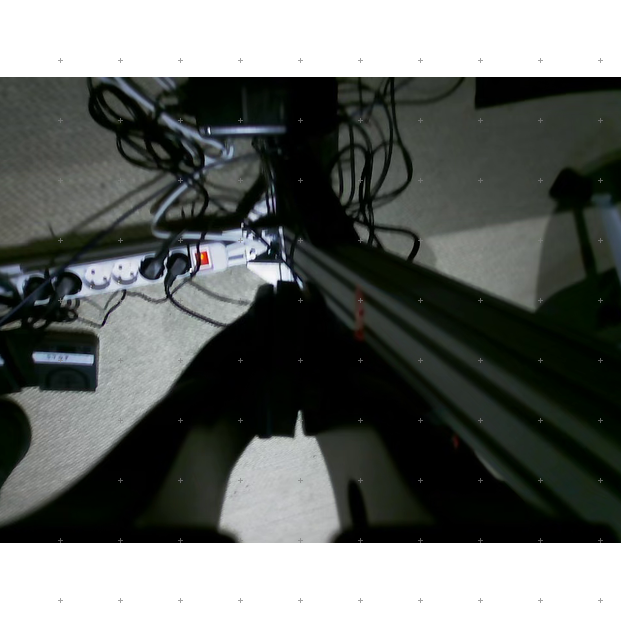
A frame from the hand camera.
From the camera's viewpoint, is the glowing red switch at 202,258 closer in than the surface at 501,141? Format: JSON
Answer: {"result": true}
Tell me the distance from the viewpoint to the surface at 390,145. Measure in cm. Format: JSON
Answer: {"result_cm": 67.9}
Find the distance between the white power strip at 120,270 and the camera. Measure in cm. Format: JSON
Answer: {"result_cm": 56.0}
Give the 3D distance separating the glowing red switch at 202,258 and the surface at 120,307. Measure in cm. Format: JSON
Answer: {"result_cm": 22.0}
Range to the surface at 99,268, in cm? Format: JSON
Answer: {"result_cm": 54.6}
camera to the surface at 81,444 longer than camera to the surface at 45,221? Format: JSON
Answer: {"result": true}
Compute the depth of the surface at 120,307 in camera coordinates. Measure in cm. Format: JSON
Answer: {"result_cm": 67.2}
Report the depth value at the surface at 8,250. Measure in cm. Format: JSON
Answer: {"result_cm": 56.6}
